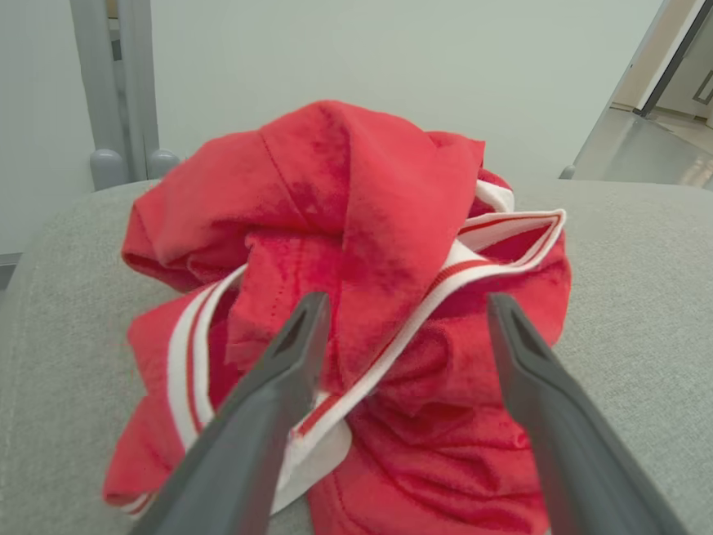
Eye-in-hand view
**The seat at 688,321 is how far from the surface at 690,109?
(A) 4066 mm
(B) 6622 mm**
A

**farther from camera: the surface at 381,423 or the seat at 688,321?
(A) the seat at 688,321
(B) the surface at 381,423**
A

**Estimate the depth separation of the surface at 690,109 relative to the surface at 25,471.
(A) 2906 mm
(B) 6239 mm**
A

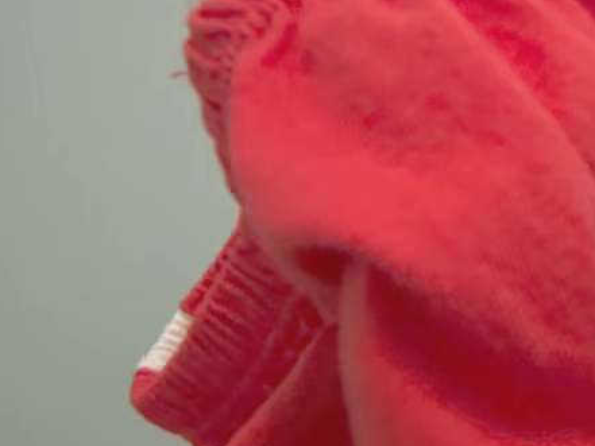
**The surface at 8,341 is how far from the surface at 192,235?
(A) 80 mm
(B) 118 mm
(C) 54 mm
(D) 175 mm**
D

**Estimate the depth separation of the surface at 192,235 relative to the surface at 0,10.
(A) 295 mm
(B) 30 mm
(C) 137 mm
(D) 64 mm**
C

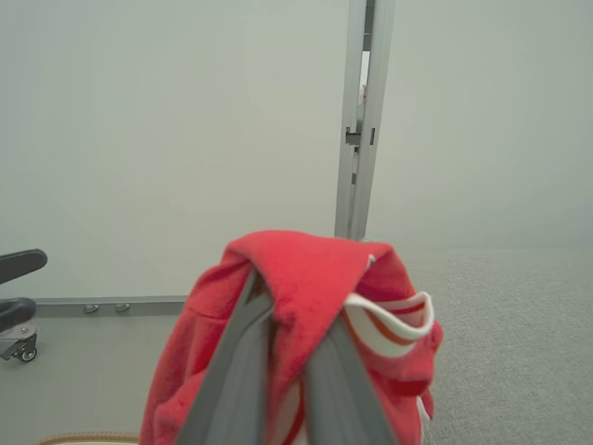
**The surface at 357,126 is how far from the surface at 147,59?
(A) 427 mm
(B) 50 mm
(C) 209 mm
(D) 102 mm**
A

**Estimate the depth separation of the surface at 276,158 relative to the surface at 448,404.
(A) 416 mm
(B) 619 mm**
A

